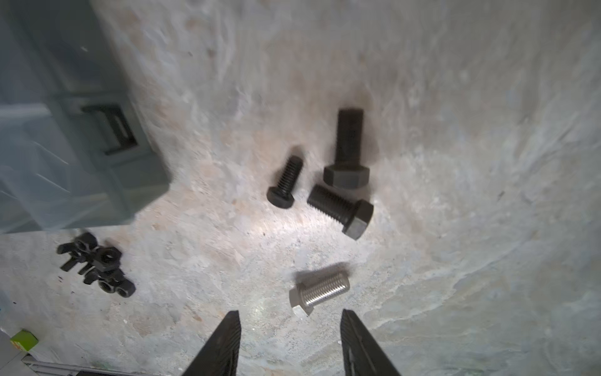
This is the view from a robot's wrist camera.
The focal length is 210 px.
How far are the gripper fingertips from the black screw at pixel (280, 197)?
Roughly 0.070 meters.
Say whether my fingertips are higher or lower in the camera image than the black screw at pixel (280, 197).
Lower.
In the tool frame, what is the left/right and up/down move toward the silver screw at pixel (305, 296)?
0.015 meters to the right / 0.057 meters down.
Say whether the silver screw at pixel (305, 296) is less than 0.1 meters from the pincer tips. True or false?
True
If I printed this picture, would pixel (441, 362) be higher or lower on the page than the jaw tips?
Lower.
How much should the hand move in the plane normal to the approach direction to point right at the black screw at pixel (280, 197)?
0.005 meters to the left / 0.027 meters up.
